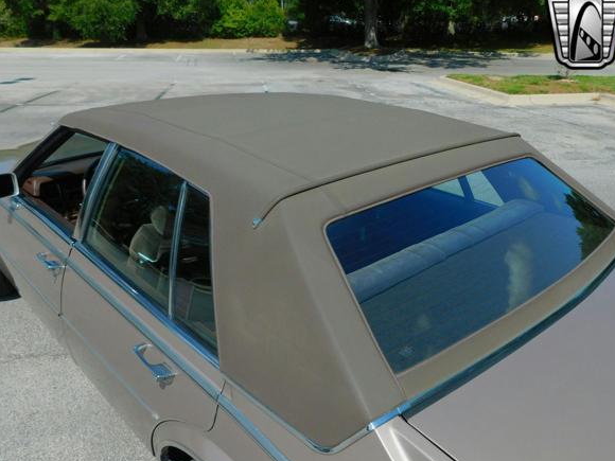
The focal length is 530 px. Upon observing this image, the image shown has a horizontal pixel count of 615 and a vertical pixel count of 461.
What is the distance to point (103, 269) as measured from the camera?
2167mm

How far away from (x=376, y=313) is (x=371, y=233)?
0.31 m

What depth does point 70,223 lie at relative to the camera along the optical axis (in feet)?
8.87

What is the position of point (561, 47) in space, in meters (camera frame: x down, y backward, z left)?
(-5.78, -16.71, -8.00)

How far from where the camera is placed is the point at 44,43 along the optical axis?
33.0m

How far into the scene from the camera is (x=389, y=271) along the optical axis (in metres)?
1.70

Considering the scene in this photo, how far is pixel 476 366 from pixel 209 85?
16011 mm

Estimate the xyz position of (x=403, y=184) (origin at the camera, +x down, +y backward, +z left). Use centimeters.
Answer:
(-14, -165, -30)

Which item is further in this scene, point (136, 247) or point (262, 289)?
point (136, 247)

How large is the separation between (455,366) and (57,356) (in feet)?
8.78

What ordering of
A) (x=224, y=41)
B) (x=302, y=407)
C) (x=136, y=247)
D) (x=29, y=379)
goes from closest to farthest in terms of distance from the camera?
(x=302, y=407)
(x=136, y=247)
(x=29, y=379)
(x=224, y=41)

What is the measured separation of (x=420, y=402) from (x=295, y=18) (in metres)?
35.9

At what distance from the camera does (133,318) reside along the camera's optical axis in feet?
6.34

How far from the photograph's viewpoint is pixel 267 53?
28687mm

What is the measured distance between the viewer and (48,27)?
112 ft

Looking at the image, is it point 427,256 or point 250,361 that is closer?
point 250,361

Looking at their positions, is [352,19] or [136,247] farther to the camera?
[352,19]

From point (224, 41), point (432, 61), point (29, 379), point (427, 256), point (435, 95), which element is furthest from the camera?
point (224, 41)

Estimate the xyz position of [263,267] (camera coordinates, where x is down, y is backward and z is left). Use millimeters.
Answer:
(101, -1431, 120)

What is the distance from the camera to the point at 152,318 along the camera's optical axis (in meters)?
1.86

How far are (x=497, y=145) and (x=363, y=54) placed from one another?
26.5 m

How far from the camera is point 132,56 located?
26.7 meters

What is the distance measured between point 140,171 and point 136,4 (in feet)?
107
